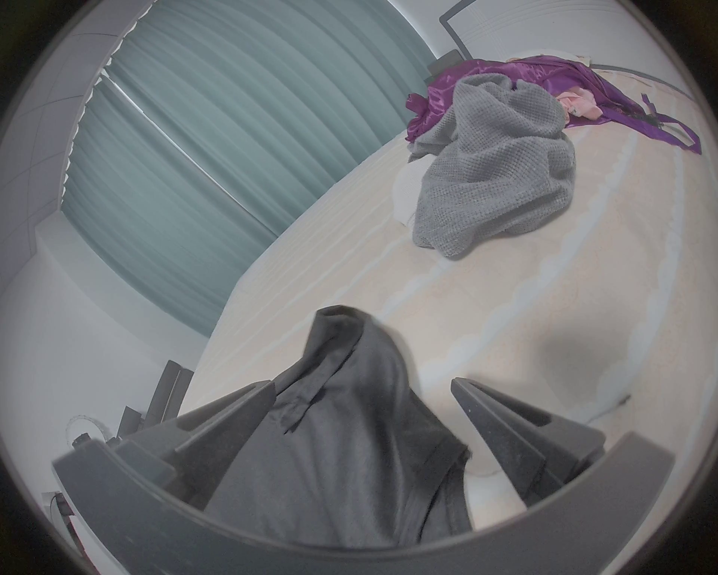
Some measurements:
Q1. The spot at pixel (499, 159): less than 20 centimetres from camera?
1) No 2) Yes
A1. 2

Q2. At what distance from the camera does the spot at pixel (320, 128) appear?
1) 48.4 centimetres 2) 100.4 centimetres
A2. 2

Q3. checking depth order, the spot at pixel (343, 440) or the spot at pixel (283, 132) nearer the camera?
1) the spot at pixel (283, 132) 2) the spot at pixel (343, 440)
A3. 2

Q4. Tell me how far into the scene the spot at pixel (475, 332) sits, measured from the camera.
1) 21.3 centimetres 2) 11.5 centimetres
A4. 2

Q5. i need the depth for the spot at pixel (187, 370)
1) 153.6 centimetres 2) 236.2 centimetres
A5. 1

